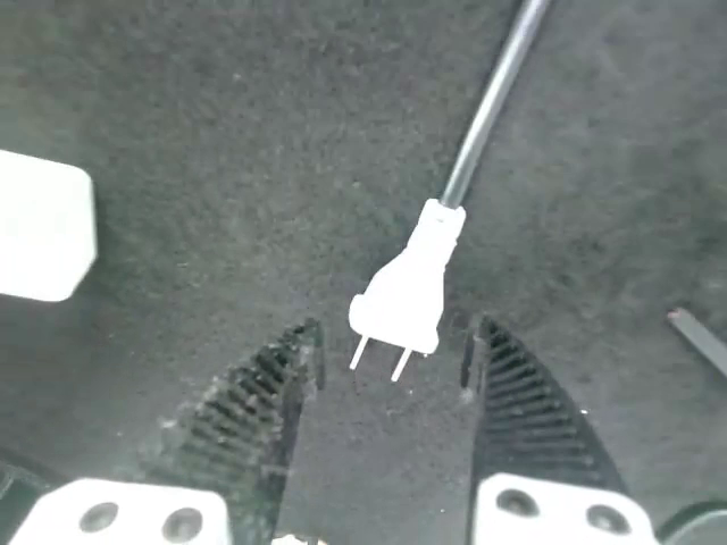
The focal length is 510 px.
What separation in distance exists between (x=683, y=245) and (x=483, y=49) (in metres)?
0.07

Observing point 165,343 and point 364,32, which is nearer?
point 364,32

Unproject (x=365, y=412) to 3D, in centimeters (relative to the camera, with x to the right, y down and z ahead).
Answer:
(-0.3, 4.5, 16.5)

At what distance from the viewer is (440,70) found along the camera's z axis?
105mm

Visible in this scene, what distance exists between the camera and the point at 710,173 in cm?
11.4

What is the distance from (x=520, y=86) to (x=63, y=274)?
11.2cm

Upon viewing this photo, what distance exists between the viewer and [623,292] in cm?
13.4

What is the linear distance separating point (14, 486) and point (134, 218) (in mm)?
139

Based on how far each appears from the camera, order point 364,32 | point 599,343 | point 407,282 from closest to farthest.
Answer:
point 364,32 < point 407,282 < point 599,343

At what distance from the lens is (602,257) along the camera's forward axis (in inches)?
5.03

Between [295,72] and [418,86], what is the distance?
0.03 m

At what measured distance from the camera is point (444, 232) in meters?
0.12

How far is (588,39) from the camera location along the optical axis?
100 mm

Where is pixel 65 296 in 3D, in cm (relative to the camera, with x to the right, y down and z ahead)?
(-7.5, 0.6, 12.5)

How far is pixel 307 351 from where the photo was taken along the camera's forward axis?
0.11 metres

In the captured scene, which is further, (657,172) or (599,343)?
(599,343)

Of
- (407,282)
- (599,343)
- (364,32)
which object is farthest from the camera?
(599,343)

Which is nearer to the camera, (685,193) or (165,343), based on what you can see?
(685,193)

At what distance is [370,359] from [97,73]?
0.324ft

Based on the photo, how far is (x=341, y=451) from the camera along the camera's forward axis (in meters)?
0.18

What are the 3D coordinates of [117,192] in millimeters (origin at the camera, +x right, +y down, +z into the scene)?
(-62, -19, 124)

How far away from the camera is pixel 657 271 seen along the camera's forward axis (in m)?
0.13

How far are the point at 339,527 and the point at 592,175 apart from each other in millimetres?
163
